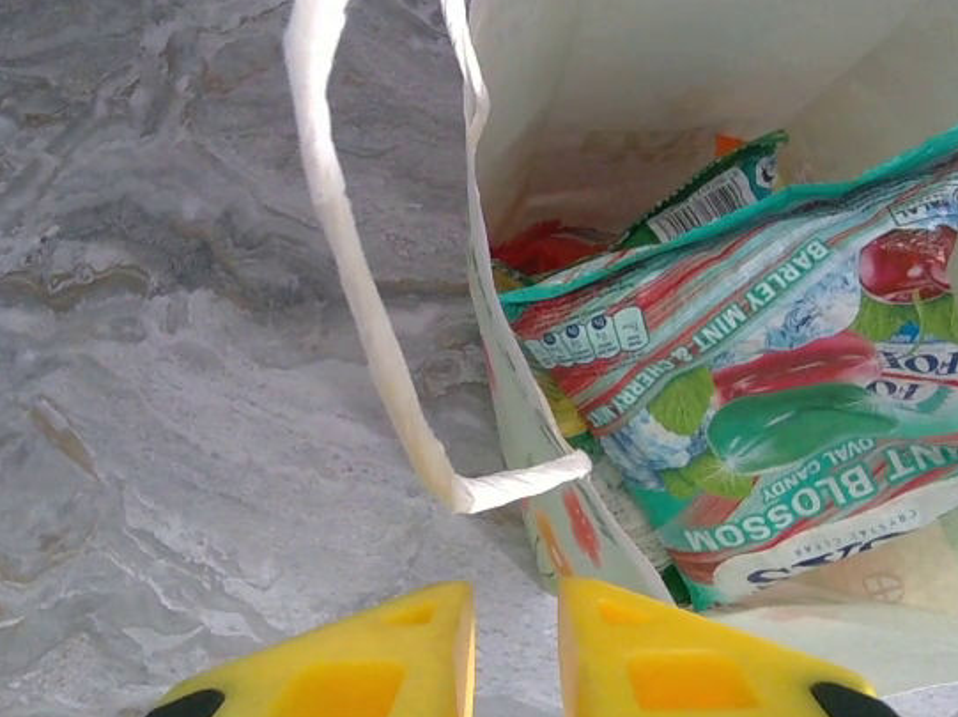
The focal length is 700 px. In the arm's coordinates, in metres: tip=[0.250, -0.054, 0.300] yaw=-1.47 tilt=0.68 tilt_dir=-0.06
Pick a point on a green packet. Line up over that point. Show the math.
Green packet: at (739, 177)
Spot straight below the gripper: (444, 538)
Offset right in the picture ≈ 0.090 m
Offset up in the picture ≈ 0.122 m
Picture right, in the arm's axes = (cos(yaw), sin(yaw)) = (cos(-1.47), sin(-1.47)) = (0.101, -0.995)
Picture up, in the arm's axes = (-sin(yaw), cos(yaw)) = (0.995, 0.101)
Move = offset right × picture right + offset up × picture up = 0.090 × (0.101, -0.995) + 0.122 × (0.995, 0.101) = (0.130, -0.077) m
Target = tip + move = (0.250, -0.054) + (0.130, -0.077) = (0.380, -0.131) m
Distance to move = √(0.130² + (-0.077)²) = 0.151 m
Lined up already (within 0.02 m)? 0.151 ≥ 0.02, so no
